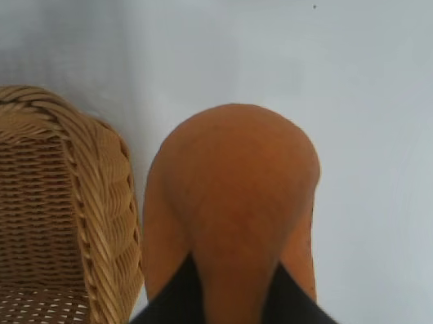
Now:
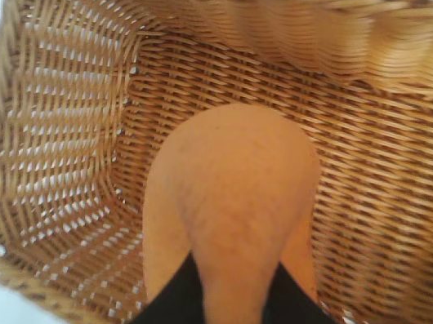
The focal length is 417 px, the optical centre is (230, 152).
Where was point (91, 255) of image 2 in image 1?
out of view
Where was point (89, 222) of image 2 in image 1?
out of view
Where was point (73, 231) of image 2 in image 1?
out of view
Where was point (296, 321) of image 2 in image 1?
on the gripper
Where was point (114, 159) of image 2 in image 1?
out of view
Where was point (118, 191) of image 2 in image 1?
out of view
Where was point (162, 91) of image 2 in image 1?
out of view
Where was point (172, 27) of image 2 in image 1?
out of view
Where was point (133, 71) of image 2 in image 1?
out of view
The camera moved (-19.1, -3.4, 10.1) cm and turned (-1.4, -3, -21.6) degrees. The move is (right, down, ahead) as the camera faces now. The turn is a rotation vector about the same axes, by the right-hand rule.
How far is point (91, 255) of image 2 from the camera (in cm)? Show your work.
Same point in image 1: out of view, so can't triangulate
Depth by eye ≈ 24.5 cm
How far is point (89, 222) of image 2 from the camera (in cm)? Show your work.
Same point in image 1: out of view, so can't triangulate
Depth by eye ≈ 27.2 cm
